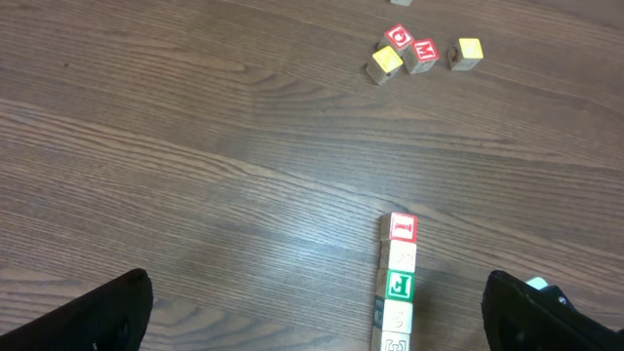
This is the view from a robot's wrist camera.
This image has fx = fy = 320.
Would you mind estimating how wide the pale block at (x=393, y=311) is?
0.038 m
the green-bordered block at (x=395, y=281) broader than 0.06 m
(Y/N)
N
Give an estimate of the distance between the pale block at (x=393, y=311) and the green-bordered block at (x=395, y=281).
0.030 m
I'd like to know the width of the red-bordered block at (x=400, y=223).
0.037 m
